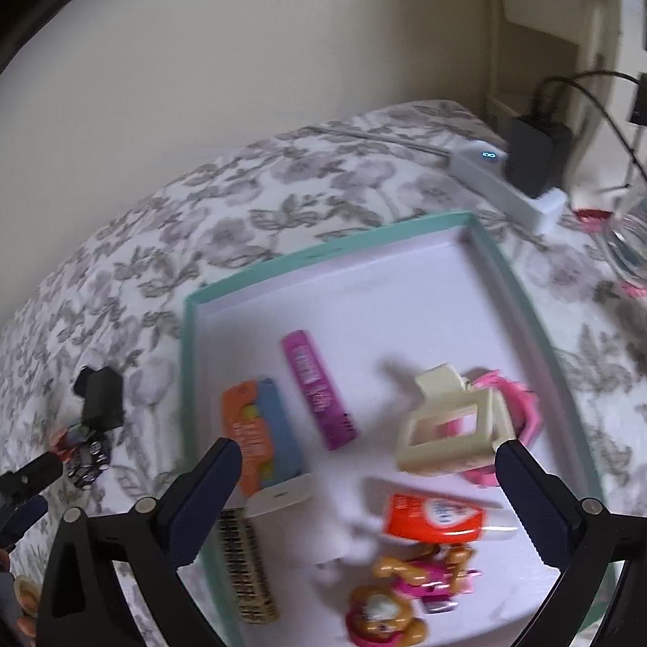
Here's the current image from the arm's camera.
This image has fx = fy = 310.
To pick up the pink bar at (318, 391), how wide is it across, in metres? I'd say 0.020 metres.
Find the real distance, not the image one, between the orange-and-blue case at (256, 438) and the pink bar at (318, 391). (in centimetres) Close to 4.7 centimetres.
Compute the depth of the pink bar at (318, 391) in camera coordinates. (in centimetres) I'd say 18.1 centimetres.
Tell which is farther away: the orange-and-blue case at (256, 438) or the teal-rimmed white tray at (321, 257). The teal-rimmed white tray.
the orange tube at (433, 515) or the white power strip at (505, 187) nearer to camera It looks like the orange tube is nearer.
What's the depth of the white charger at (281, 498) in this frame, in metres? Approximately 0.133 metres.
